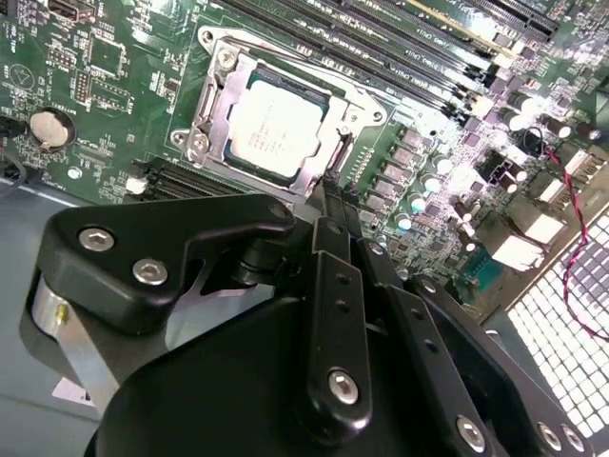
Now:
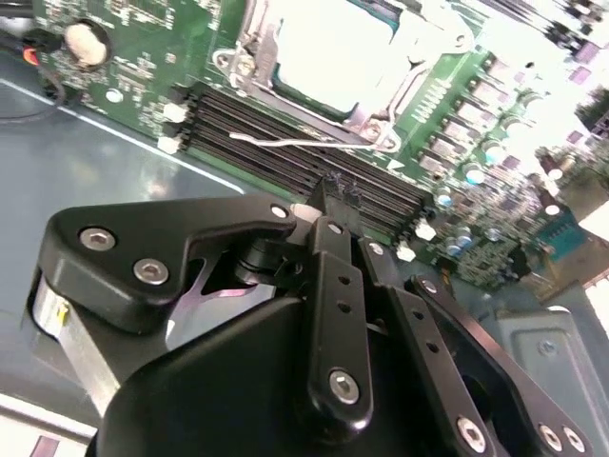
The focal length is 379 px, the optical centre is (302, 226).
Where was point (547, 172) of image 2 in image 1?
[461, 216]
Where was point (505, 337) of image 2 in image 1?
hidden
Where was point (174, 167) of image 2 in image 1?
hidden
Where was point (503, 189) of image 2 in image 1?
[430, 233]
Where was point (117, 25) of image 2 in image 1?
[80, 111]
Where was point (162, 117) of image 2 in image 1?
[122, 190]
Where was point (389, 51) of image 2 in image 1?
[322, 127]
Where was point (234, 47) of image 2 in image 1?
[189, 127]
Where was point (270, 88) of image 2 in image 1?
[223, 160]
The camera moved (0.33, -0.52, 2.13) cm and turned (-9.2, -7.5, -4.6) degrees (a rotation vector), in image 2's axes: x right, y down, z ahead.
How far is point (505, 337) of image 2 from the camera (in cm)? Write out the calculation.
Same point in image 1: hidden, so can't triangulate
Depth by eye ~ 19.0 cm
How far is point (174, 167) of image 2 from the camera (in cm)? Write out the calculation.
Same point in image 1: hidden, so can't triangulate
Depth by eye ~ 21.6 cm
